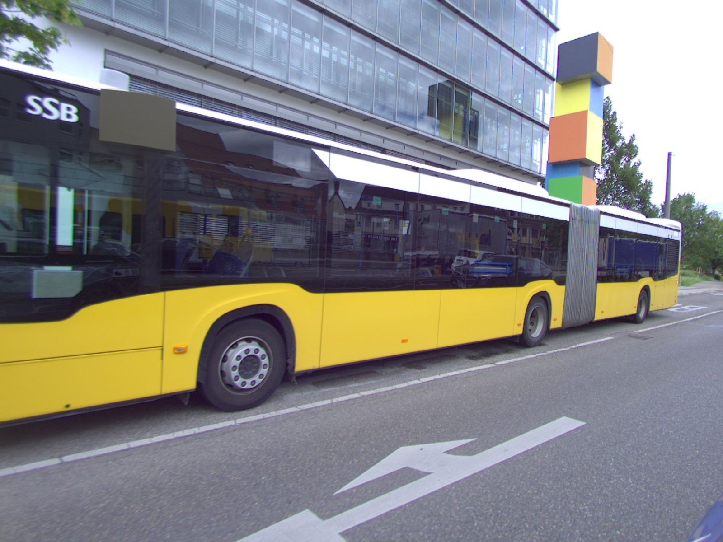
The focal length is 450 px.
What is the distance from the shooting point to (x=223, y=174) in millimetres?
4277

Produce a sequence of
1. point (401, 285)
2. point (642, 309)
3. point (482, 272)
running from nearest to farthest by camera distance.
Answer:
point (401, 285) < point (482, 272) < point (642, 309)

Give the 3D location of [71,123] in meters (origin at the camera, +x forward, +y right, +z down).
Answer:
(3.46, -2.17, -1.06)

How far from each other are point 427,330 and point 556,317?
12.7 feet

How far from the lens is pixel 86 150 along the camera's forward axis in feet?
11.8

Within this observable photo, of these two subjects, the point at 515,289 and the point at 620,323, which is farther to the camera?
the point at 620,323

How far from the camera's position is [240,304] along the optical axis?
451cm

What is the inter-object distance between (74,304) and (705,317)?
655 inches

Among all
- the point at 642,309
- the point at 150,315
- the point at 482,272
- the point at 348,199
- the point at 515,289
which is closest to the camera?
the point at 150,315

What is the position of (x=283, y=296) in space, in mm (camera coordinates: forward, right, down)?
(4797, -824, 263)

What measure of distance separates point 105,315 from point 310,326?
201cm

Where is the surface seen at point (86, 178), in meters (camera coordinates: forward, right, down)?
(3.69, -2.20, -0.71)

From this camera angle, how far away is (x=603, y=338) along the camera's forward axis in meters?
9.44

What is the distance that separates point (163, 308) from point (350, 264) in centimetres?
472

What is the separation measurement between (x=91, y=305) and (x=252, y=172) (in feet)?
5.86

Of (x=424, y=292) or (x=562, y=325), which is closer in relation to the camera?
(x=424, y=292)

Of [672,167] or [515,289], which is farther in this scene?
[672,167]

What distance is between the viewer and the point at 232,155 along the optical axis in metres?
4.36

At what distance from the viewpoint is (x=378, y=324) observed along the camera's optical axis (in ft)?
18.7

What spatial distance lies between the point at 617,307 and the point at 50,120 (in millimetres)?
11523

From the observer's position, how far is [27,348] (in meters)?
3.44

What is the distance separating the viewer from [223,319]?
4.44m

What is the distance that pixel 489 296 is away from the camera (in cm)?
727
